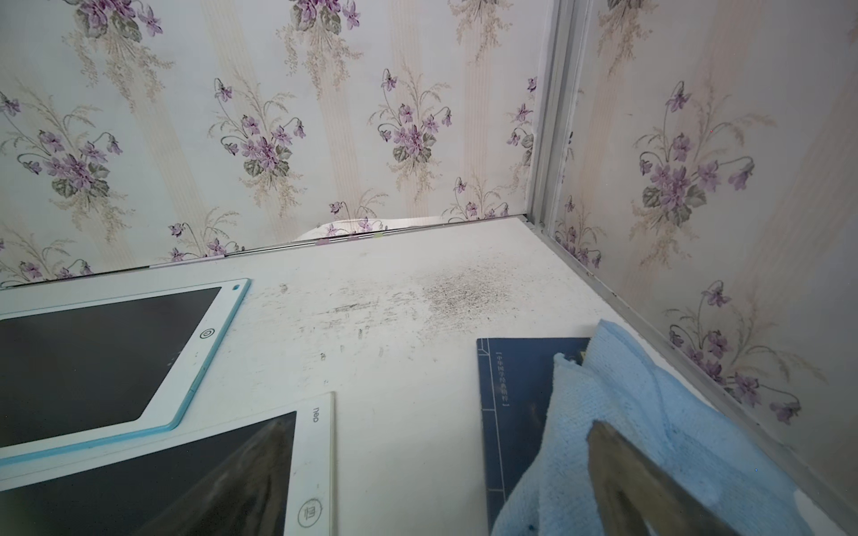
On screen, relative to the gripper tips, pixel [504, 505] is lower.
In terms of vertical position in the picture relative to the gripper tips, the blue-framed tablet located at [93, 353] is further up.
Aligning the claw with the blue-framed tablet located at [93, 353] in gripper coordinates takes 13.1 inches left and 4.5 inches down.
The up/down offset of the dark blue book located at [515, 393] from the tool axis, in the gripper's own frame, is 3.9 inches down.
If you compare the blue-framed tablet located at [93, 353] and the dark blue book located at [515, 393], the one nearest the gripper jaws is the dark blue book.
